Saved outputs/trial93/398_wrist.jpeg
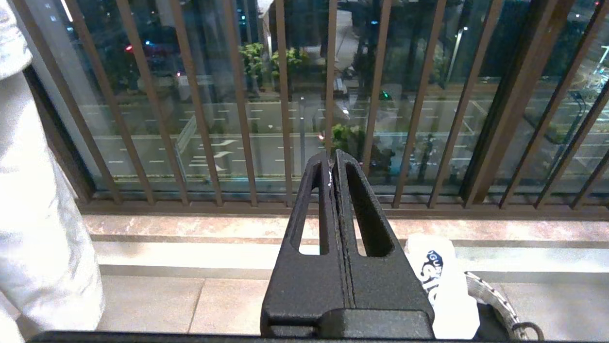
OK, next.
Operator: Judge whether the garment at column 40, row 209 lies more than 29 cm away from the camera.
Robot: Yes.
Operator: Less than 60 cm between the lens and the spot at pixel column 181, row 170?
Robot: No.
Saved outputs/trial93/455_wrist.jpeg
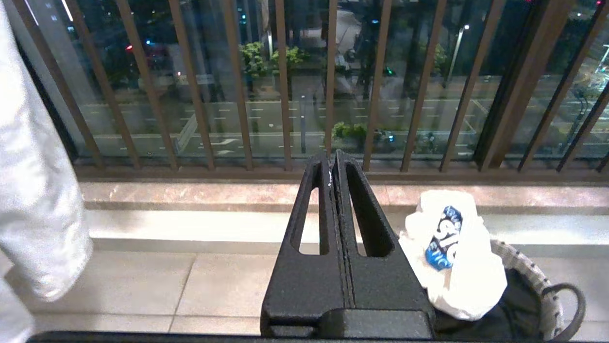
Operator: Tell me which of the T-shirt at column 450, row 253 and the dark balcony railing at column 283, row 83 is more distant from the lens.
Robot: The dark balcony railing.
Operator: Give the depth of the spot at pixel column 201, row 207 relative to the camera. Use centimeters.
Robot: Approximately 102.1 cm.
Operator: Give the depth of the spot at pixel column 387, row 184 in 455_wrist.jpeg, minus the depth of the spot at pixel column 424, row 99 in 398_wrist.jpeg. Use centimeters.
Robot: 14.5 cm.
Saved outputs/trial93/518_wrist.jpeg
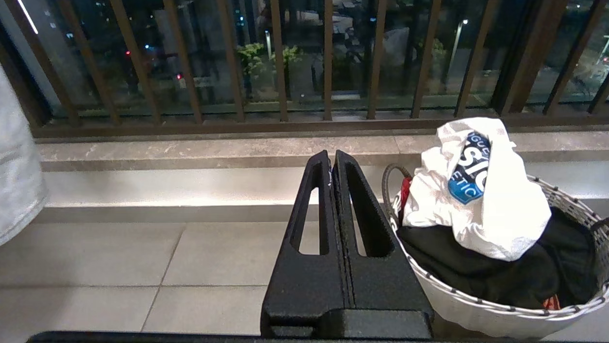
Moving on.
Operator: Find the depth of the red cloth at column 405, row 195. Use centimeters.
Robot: Approximately 65.9 cm.
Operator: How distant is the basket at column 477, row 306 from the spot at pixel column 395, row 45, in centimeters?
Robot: Approximately 64.7 cm.
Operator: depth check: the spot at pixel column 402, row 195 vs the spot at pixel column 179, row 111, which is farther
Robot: The spot at pixel column 179, row 111.
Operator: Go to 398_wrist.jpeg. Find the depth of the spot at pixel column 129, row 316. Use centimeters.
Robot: Approximately 116.6 cm.
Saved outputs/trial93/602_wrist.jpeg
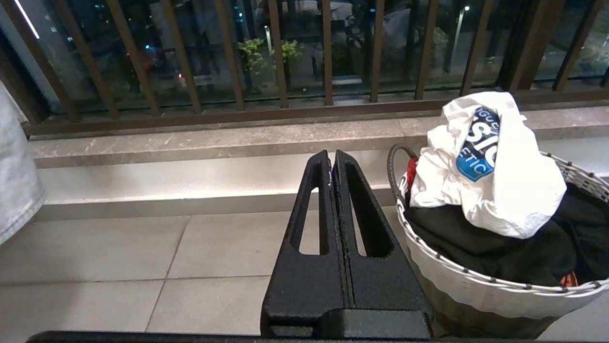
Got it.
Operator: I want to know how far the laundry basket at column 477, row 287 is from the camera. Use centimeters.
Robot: Approximately 47.5 cm.
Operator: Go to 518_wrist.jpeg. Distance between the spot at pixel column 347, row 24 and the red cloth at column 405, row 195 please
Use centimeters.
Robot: Approximately 45.9 cm.
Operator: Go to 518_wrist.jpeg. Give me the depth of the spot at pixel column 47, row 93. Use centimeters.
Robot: Approximately 96.3 cm.
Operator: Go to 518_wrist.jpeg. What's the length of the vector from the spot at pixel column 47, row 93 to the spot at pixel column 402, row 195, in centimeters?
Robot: Approximately 108.8 cm.
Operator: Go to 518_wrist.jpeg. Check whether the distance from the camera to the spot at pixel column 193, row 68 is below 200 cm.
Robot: Yes.
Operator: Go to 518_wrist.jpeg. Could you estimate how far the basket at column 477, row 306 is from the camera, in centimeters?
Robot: Approximately 47.3 cm.
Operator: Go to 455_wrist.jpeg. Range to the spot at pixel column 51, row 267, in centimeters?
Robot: Approximately 60.1 cm.
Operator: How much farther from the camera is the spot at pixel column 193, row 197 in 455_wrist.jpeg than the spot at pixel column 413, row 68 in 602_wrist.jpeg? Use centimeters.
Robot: 15.5 cm.
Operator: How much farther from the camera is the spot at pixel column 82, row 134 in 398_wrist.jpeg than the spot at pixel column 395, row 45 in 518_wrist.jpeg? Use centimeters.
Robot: 14.9 cm.
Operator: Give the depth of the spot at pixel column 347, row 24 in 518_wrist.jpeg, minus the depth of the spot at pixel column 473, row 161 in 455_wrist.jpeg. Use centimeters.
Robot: -26.8 cm.
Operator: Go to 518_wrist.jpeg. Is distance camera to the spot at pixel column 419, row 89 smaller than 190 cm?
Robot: Yes.
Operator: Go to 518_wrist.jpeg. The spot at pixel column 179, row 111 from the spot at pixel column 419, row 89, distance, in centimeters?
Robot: Approximately 70.6 cm.
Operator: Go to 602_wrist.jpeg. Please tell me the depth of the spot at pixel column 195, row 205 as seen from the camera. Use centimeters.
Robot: Approximately 103.5 cm.
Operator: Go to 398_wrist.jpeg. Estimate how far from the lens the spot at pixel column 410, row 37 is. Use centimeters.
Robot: Approximately 79.8 cm.
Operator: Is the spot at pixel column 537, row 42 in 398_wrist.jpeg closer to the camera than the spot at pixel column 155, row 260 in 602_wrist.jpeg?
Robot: Yes.
